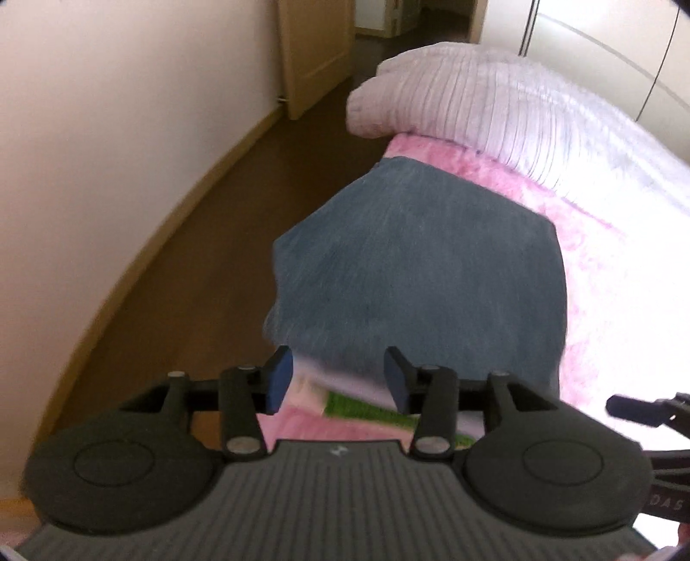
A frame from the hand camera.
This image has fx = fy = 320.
(1) From this vantage point, how far off is the cream wall at 108,108 (m)? Roughly is fine.
Solution: 0.62 meters
(2) I need to know if the striped white duvet at 495,90 is closer than 1.1 meters to the camera.
Solution: yes
(3) For this image, determine the depth of the wooden door at 314,47. (in m) Roughly is fine.
Solution: 1.26 meters
(4) the brown floor at 194,241 or the surface at 495,226 nearer to camera
Solution: the surface at 495,226
(5) From the camera's point of view, which is nearer: the surface at 315,340 or the surface at 374,52?
Solution: the surface at 315,340
